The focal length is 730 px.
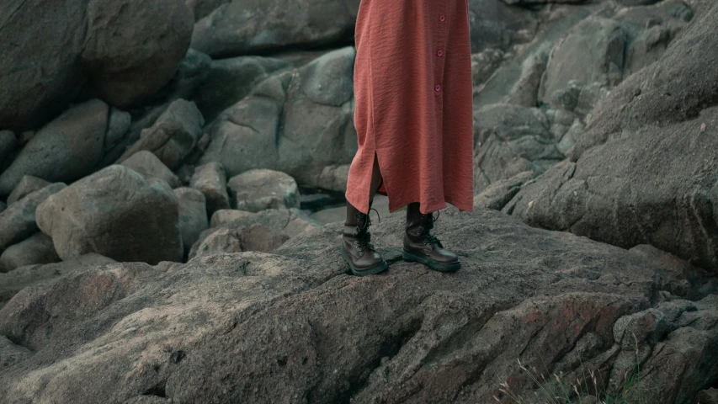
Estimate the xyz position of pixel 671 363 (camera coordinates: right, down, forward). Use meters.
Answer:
(1.59, 0.82, 3.75)

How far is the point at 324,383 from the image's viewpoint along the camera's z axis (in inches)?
136

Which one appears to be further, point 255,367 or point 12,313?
point 12,313

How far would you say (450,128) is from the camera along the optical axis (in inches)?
154

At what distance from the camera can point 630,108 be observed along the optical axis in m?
5.92

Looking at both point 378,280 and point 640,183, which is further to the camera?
point 640,183

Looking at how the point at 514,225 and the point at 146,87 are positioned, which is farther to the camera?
the point at 146,87

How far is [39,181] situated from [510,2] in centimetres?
931

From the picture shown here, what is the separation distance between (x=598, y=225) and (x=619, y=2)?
29.8 ft

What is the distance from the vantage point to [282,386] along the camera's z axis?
11.1 ft

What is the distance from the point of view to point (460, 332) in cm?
369

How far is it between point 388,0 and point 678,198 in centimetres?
262

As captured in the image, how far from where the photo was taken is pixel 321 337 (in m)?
3.60

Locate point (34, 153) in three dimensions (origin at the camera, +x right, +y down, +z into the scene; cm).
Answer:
(-530, -79, 1201)

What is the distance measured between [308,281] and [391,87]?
3.72 feet

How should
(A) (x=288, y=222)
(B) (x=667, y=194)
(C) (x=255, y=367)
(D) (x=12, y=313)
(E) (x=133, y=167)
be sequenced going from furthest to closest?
(E) (x=133, y=167)
(A) (x=288, y=222)
(B) (x=667, y=194)
(D) (x=12, y=313)
(C) (x=255, y=367)

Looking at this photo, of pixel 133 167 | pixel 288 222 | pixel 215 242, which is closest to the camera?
pixel 215 242

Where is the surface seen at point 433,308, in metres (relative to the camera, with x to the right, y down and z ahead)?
(0.38, 0.54, 3.73)

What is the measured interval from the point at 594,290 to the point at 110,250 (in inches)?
258

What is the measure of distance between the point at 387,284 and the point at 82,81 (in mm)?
10085

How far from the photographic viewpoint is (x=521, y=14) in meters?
14.6

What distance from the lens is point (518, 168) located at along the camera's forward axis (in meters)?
10.3
